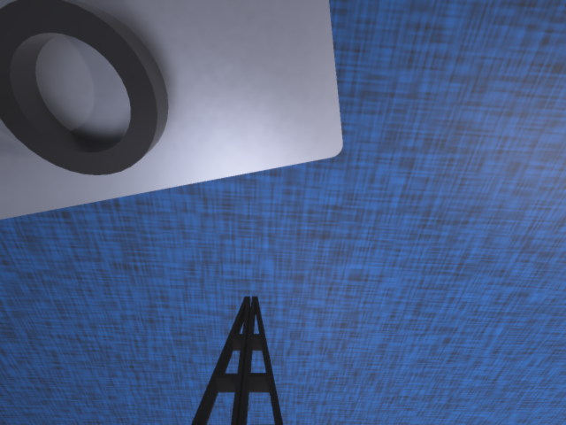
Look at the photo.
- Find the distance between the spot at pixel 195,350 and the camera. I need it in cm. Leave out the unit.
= 37.9
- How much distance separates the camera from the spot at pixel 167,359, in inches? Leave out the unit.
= 15.3
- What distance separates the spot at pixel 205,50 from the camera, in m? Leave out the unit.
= 0.212
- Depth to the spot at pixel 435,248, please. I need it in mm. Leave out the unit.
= 302
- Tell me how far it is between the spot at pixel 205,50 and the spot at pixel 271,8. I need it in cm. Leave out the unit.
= 5.2
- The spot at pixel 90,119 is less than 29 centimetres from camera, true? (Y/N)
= Y
